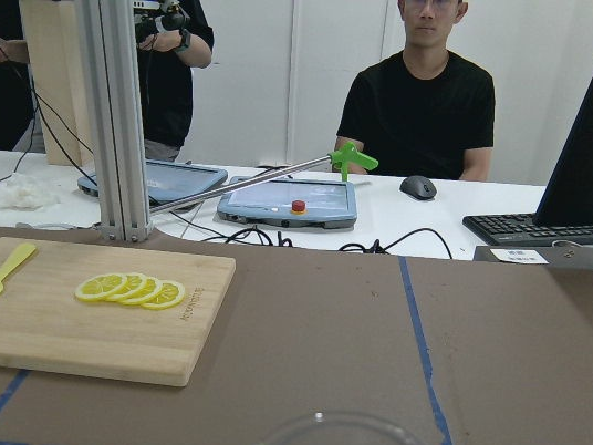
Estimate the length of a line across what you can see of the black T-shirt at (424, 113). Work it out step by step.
Physical span ≈ 46.9 cm
Endpoints: (343, 110), (493, 117)
Span in pixels = √((493 - 343)² + (117 - 110)²) = 150 px
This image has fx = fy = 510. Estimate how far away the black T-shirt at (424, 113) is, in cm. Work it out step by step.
Depth = focal length · physical span / span in pixels = 510 · 46.9 / 150 = 159.5 cm
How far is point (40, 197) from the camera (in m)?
1.110
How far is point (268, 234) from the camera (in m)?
1.025
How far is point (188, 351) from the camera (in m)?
0.509
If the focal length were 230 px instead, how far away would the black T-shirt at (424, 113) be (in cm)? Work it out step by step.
Depth = focal length · physical span / span in pixels = 230 · 46.9 / 150 = 71.9 cm
